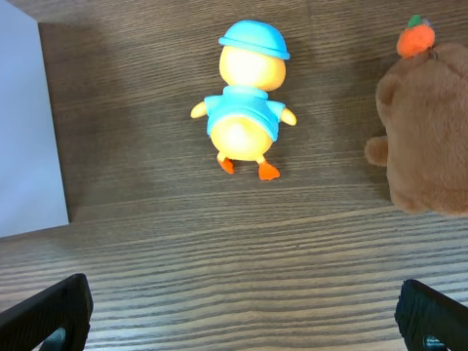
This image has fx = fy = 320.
Measured from the fingertips, the duck seen at (245,115) is 0.144 m away.
The blue hat seen at (253,35) sits 0.223 m from the camera.
For the TCP to aim directly at the blue hat seen at (253,35), the required in-plane correction is 0.002 m right and 0.068 m up.
